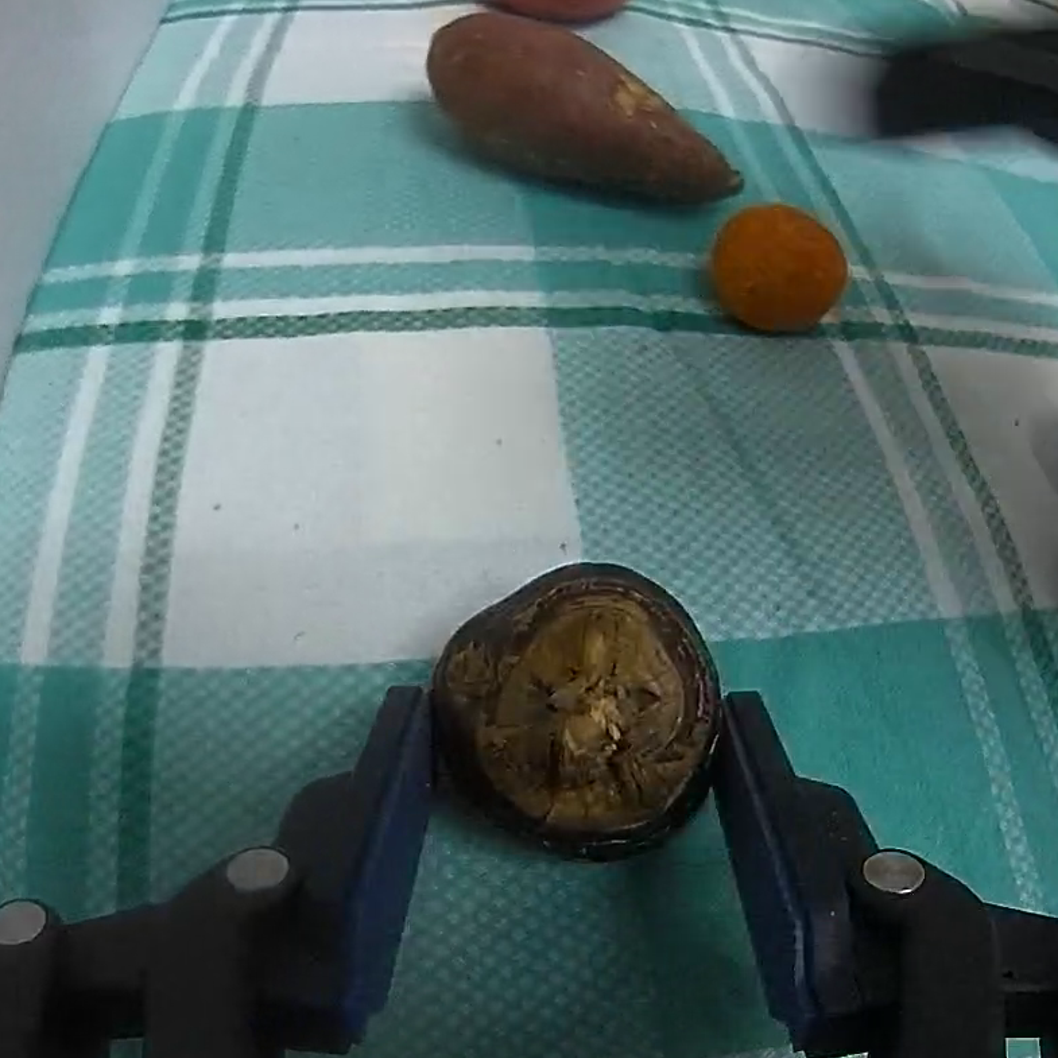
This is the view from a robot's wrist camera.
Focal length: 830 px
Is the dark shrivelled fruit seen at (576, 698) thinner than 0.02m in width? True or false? false
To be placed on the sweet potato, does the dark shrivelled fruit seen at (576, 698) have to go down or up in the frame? up
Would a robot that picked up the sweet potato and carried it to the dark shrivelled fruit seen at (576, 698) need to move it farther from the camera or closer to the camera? closer
